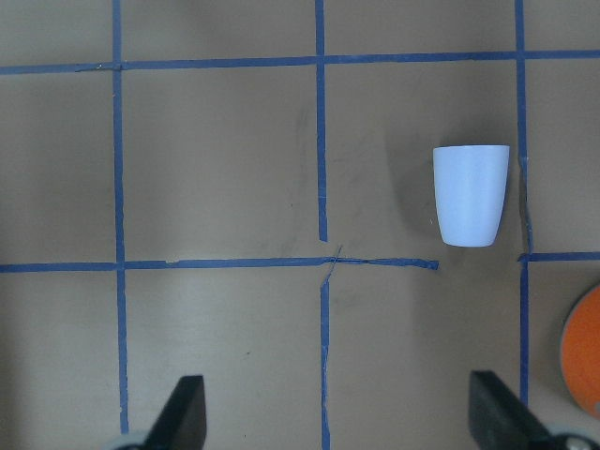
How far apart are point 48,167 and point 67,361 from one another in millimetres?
236

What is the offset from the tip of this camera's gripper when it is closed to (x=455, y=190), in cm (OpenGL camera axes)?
(15.0, 9.5, -29.7)

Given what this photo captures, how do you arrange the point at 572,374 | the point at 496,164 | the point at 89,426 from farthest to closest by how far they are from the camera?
1. the point at 89,426
2. the point at 572,374
3. the point at 496,164

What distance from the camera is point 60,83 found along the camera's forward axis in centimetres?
51.9

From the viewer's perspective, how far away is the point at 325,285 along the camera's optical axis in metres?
0.521

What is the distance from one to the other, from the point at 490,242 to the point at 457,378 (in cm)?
17.5

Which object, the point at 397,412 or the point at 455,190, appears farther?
the point at 397,412

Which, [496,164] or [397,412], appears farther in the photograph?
[397,412]

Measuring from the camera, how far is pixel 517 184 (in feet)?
1.693

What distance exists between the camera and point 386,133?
516mm

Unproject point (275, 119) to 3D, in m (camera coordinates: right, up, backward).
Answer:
(-0.031, 0.127, -0.517)

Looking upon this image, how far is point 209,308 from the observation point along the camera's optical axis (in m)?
0.523

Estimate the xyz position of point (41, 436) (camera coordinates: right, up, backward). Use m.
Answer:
(-0.318, -0.258, -0.531)

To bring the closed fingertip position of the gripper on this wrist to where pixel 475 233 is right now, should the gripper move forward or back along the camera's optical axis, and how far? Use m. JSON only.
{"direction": "forward", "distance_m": 0.297}

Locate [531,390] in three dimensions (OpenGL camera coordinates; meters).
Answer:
(0.275, -0.197, -0.519)

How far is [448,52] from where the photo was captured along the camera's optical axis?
51.2 centimetres

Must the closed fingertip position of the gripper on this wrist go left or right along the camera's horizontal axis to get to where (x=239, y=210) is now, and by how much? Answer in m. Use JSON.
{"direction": "left", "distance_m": 0.086}

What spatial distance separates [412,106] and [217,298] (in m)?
0.325

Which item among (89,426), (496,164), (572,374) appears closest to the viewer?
(496,164)

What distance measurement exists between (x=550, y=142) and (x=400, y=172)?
180mm

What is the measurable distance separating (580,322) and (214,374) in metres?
0.434

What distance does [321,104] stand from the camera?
1.693 feet

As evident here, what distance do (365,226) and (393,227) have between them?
0.033m

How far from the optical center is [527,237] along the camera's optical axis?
1.696 ft

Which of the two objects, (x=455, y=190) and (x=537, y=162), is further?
(x=537, y=162)

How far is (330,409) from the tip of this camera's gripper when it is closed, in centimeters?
39.9

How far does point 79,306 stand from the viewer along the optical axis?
1.725 feet
